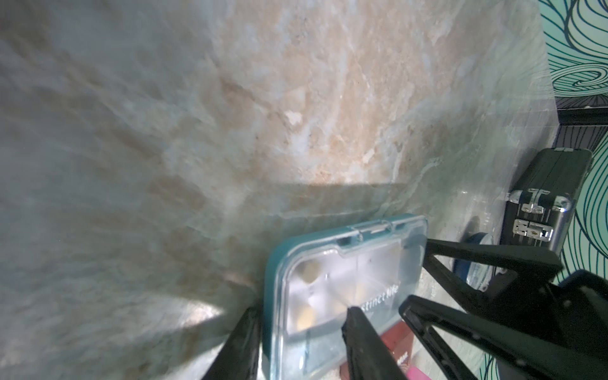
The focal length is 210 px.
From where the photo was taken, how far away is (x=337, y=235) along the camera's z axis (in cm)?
10.1

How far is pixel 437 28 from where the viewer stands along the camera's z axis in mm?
137

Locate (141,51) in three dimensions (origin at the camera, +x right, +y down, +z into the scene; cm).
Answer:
(-4.5, -3.8, 6.0)

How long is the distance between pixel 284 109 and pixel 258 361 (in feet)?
0.351

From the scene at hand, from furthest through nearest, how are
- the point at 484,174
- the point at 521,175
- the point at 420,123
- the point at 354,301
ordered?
the point at 521,175, the point at 484,174, the point at 420,123, the point at 354,301

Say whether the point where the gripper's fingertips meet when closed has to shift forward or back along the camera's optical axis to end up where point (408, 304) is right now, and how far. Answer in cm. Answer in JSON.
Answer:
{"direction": "forward", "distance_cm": 3.4}

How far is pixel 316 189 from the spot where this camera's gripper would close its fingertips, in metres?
0.054

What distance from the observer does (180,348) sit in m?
0.083

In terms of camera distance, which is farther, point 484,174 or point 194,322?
point 484,174

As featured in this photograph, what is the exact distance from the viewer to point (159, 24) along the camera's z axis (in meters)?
0.062

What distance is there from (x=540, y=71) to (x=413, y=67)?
326 mm

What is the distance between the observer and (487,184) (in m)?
0.259

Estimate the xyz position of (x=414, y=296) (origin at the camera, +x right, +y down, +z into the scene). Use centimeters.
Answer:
(6.9, 5.9, 12.9)

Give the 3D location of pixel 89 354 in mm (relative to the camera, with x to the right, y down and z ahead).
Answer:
(-67, 48, 67)

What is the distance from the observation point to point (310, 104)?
9.4cm

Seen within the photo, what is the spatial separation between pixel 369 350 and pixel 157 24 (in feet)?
0.366

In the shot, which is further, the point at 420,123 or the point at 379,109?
the point at 420,123

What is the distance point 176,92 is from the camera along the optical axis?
67 millimetres

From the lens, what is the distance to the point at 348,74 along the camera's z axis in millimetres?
103

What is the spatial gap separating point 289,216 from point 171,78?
2.60 inches

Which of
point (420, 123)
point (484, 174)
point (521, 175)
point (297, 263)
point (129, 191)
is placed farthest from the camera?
point (521, 175)

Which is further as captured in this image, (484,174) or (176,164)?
(484,174)

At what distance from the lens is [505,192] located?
1.044ft

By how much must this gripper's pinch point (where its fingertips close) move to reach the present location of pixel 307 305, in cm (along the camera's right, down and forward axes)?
(0.3, -0.3, 0.0)

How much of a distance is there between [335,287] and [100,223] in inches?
3.68

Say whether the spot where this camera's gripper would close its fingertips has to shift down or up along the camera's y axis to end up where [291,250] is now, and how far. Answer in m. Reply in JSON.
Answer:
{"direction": "up", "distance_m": 0.028}
